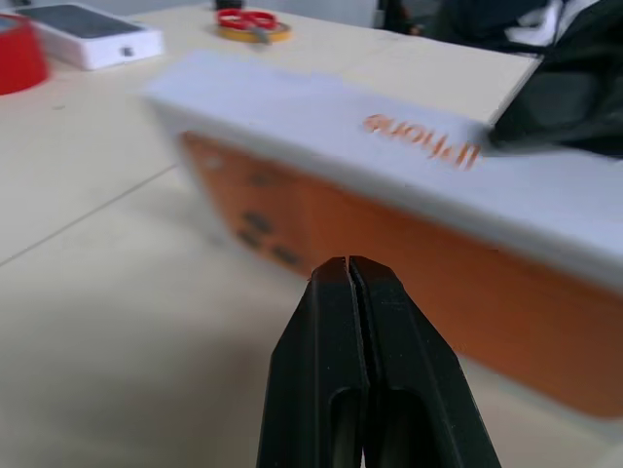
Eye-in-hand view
| point (366, 374) distance from lens (meters) | 0.058 |
| point (553, 407) distance from lens (meters) | 0.141 |
| point (542, 401) distance from lens (meters) | 0.142 |
| point (92, 36) distance from lens (meters) | 0.393 |
| point (362, 180) distance from lens (meters) | 0.113 |
| point (281, 124) distance from lens (meters) | 0.123 |
| viewer distance to point (540, 418) (meters) | 0.138 |
| distance from point (540, 418) to point (542, 401) (meters) | 0.007 |
